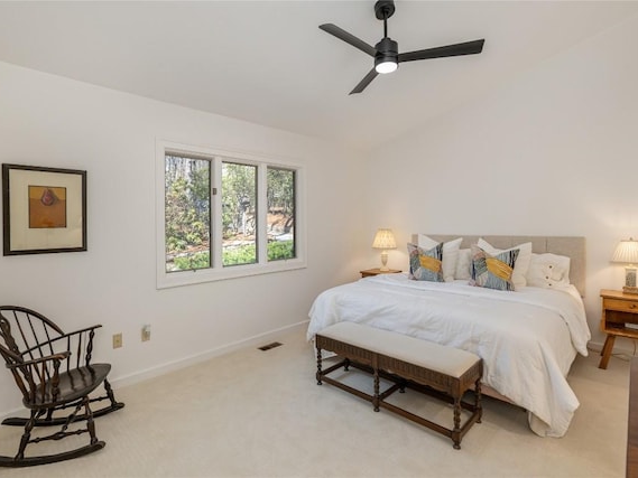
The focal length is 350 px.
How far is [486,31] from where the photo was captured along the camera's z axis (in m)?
3.14

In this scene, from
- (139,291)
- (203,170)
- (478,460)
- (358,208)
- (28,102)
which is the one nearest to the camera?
(478,460)

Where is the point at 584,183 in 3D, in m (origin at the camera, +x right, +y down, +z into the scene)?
(2.79, -0.59, 3.74)

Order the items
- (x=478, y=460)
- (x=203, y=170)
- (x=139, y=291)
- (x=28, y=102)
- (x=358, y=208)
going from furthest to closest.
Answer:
(x=358, y=208), (x=203, y=170), (x=139, y=291), (x=28, y=102), (x=478, y=460)

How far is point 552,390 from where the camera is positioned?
2.21 metres

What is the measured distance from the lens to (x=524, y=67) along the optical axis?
395 cm

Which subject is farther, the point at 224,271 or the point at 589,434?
the point at 224,271

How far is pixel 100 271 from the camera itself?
9.13 ft

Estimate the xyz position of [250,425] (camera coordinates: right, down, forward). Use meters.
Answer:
(-0.46, 1.25, 2.36)

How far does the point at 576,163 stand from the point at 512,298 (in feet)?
6.15

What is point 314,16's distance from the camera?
2.60 metres

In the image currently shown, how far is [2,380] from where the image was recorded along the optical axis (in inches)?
93.3

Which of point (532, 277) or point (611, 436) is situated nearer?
point (611, 436)

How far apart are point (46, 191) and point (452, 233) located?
4.27m

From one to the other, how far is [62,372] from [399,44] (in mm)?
3753

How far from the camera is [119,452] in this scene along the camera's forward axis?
6.88 feet

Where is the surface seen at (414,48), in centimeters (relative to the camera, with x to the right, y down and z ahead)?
(85, -171, 318)

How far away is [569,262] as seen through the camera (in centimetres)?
372

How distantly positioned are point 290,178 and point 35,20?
109 inches

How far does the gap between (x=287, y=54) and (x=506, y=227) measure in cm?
314

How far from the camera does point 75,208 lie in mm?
2628

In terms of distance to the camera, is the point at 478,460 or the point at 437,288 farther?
the point at 437,288

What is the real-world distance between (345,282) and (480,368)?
2.91m
